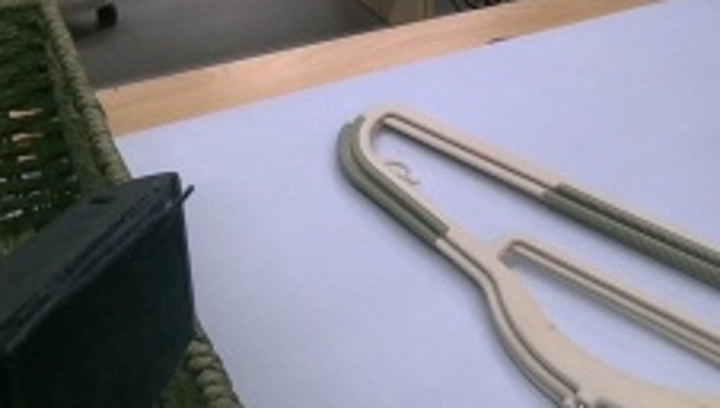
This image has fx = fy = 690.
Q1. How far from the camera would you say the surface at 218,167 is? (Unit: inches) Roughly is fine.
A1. 16 inches

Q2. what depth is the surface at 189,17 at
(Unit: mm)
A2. 1907 millimeters

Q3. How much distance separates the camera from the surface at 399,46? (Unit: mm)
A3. 584 millimeters

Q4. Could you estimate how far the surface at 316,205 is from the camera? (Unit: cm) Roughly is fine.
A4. 39 centimeters

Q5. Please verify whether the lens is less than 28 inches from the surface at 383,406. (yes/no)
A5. Yes

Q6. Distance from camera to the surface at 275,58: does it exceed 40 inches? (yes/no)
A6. No

